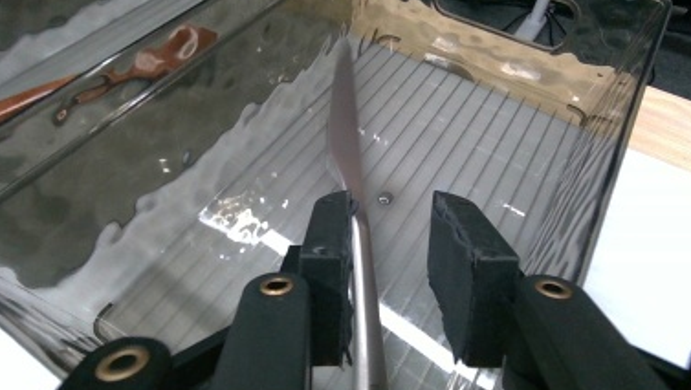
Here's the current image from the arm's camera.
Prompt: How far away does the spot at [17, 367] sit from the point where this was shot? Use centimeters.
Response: It's about 16.4 centimeters away.

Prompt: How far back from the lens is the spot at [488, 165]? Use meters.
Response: The camera is 0.220 meters from the spot at [488, 165].

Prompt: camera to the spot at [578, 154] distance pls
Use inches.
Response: It's about 8.1 inches away.

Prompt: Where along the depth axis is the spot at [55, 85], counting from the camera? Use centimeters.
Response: About 24.3 centimeters from the camera.

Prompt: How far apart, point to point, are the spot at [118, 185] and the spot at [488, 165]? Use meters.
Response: approx 0.180 meters

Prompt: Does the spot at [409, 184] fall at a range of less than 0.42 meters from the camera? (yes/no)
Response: Yes

